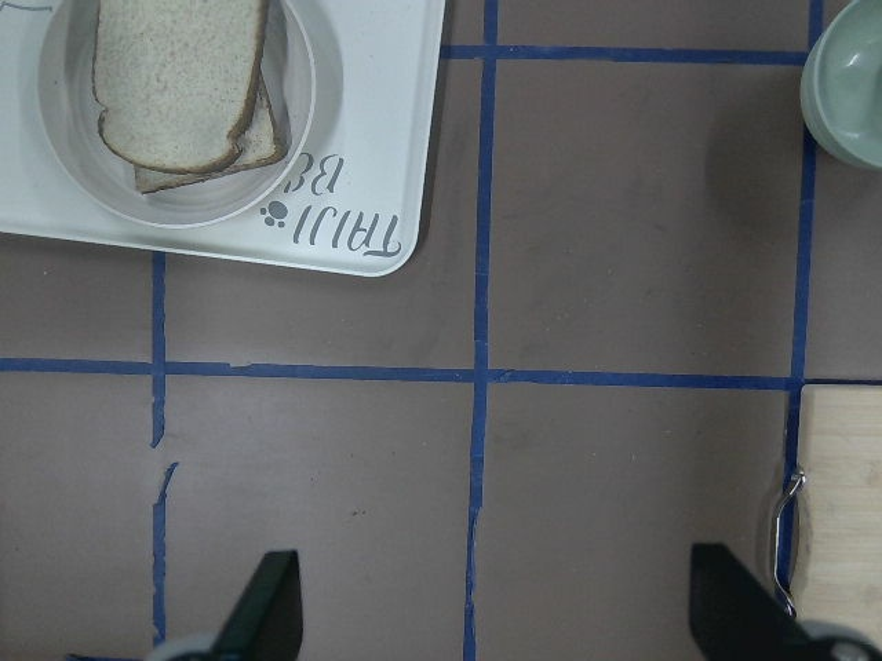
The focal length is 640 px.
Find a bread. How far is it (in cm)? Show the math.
Position in the image: (175, 69)
Endpoints: (94, 86), (257, 86)
Apparent size = 257 - 94 = 163 px
True size ≈ 11.0 cm
Distance = focal length · true size / apparent size = 640 · 11.0 / 163 = 43.2 cm
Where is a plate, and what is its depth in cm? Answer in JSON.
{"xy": [69, 106], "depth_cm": 47.7}
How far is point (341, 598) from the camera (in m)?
0.498
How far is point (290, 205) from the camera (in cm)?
47.8
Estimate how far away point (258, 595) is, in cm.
12.4
